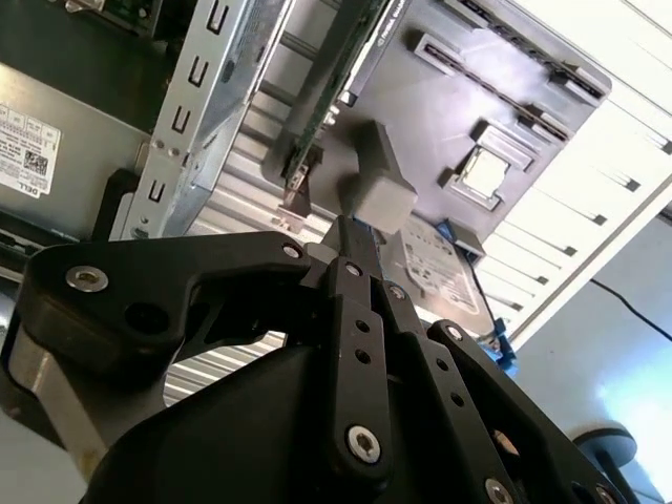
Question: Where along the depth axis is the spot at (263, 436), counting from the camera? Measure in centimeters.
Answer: Depth: 6.4cm.

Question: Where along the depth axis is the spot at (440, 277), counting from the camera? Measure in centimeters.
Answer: Depth: 30.5cm.

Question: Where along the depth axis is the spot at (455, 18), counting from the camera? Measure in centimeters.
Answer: Depth: 29.8cm.

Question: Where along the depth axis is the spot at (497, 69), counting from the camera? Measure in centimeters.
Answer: Depth: 31.6cm.

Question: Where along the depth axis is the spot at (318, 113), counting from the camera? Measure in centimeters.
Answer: Depth: 27.8cm.

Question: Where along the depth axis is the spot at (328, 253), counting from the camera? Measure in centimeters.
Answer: Depth: 13.5cm.

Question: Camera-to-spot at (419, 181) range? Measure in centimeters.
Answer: Depth: 36.4cm.

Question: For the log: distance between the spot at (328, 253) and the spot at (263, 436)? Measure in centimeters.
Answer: They're about 7.7cm apart.

